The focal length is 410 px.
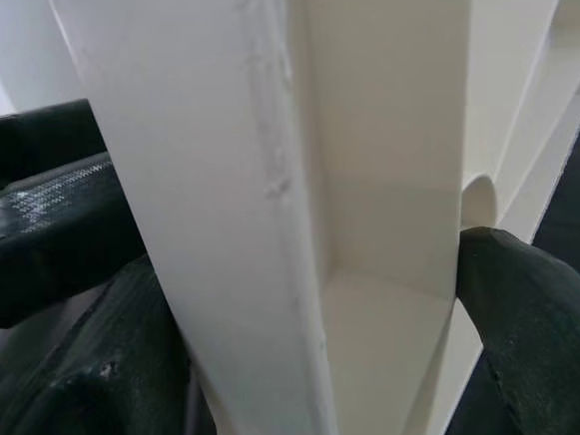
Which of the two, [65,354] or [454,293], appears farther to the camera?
[454,293]

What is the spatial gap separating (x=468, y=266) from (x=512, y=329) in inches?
0.75

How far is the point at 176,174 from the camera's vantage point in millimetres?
55

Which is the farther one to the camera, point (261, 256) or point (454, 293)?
point (454, 293)

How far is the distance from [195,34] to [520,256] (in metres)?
0.065

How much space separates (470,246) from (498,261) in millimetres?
12

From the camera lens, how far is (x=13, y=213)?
0.224 feet

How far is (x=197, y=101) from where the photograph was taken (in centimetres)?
5.1

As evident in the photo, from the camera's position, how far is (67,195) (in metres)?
0.071

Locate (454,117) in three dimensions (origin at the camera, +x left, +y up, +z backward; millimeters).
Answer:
(-32, 19, -77)

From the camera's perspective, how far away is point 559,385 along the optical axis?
0.060 m

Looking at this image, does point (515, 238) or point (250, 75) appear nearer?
point (250, 75)

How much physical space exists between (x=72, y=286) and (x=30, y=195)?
18mm

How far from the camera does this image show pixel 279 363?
0.203 feet

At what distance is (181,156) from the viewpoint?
0.176ft

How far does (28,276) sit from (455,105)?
82 mm

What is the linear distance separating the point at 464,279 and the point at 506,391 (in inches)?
0.99

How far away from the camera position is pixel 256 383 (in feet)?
0.221

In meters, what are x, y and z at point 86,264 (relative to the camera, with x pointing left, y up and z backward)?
(0.037, -0.009, -0.073)

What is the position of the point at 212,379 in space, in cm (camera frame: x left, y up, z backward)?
(1.4, -2.9, -7.3)

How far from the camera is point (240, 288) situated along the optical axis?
0.058m
